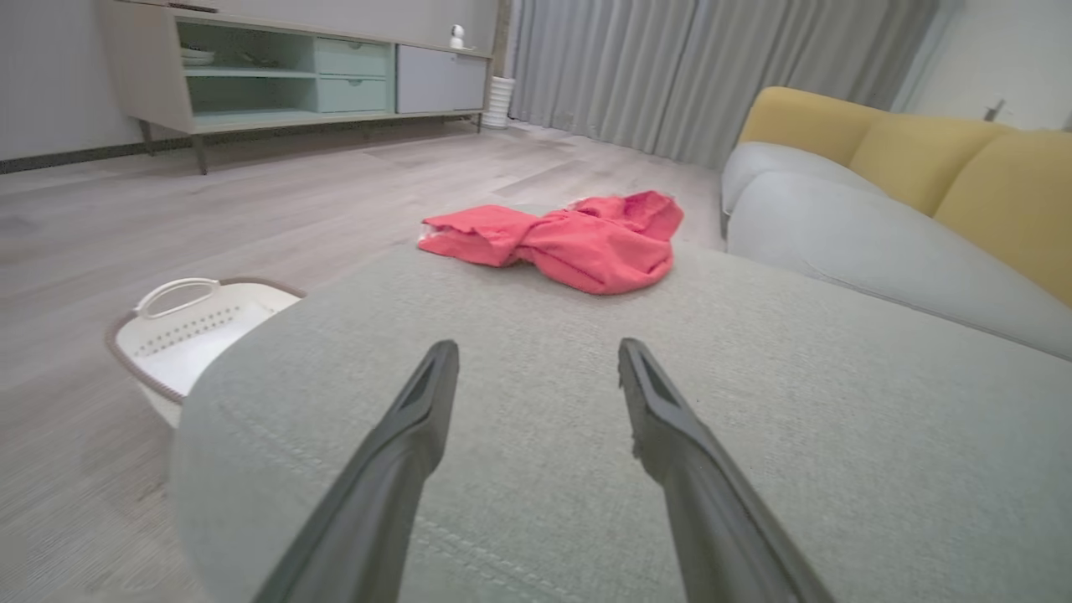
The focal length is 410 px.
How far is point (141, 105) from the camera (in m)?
1.326
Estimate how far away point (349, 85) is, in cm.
180.2
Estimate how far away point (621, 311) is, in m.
0.324
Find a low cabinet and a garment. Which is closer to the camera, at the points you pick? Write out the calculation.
Low cabinet: pixel (292, 70), depth ≈ 159.1 cm
Garment: pixel (569, 239), depth ≈ 33.6 cm
Depths: 33.6 < 159.1
Answer: garment
